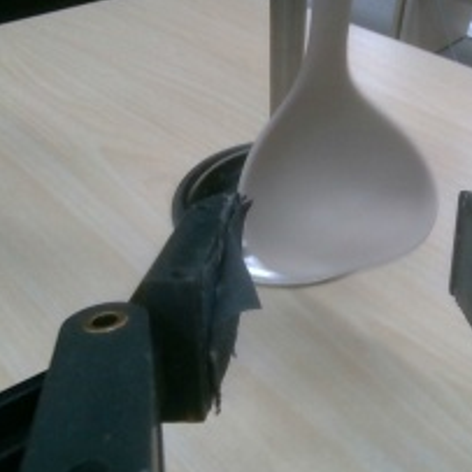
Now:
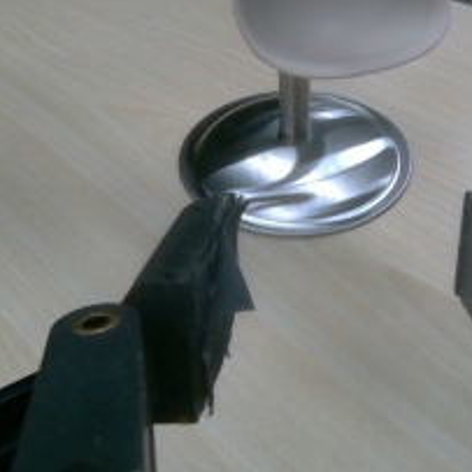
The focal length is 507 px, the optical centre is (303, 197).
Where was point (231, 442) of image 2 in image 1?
out of view
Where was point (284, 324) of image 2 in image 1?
[268, 372]
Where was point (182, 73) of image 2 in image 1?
[178, 118]
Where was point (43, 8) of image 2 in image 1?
[45, 48]
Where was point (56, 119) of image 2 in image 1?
[55, 161]
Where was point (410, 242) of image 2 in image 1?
[390, 294]
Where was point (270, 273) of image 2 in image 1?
[256, 321]
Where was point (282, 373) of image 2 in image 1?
[264, 420]
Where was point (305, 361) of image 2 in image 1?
[287, 409]
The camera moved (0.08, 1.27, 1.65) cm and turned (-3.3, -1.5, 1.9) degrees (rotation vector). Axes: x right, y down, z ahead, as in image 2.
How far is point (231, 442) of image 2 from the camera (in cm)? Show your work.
In image 1: out of view, so can't triangulate
Depth ≈ 19.8 cm
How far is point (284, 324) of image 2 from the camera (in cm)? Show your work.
In image 1: (268, 372)
Lens distortion: small
Without the rotation = (268, 372) rotated by (3.3, 1.5, -1.9) degrees = (287, 341)
Disparity in y = 341 − 324 = 17 px
Pixels from centre = 341 − 197 = 144 px
Depth = (focal length × move down − pixels from centre × move ahead) / disparity = (507 × 1.27 − 144 × 1.65) / 17 = (643.89 − 237.6) / 17 = 406.29 / 17 = 23.9 cm
